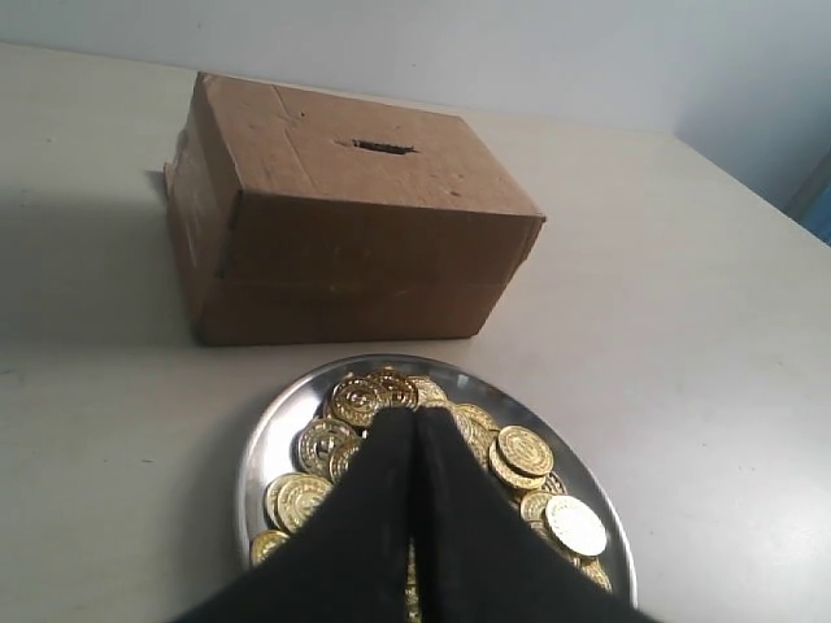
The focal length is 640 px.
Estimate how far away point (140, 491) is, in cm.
28.4
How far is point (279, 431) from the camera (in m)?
0.319
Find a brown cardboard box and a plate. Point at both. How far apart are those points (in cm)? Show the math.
Brown cardboard box: pixel (335, 219), depth ≈ 33.3 cm
Plate: pixel (266, 460), depth ≈ 30.5 cm
Offset in the image plane ≈ 12.1 cm
Depth offset = 33.3 - 30.5 = 2.8 cm
Total distance = √(offset in the image plane² + depth offset²) = √(12.1² + 2.8²) = 12.4 cm
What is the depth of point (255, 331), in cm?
36.4
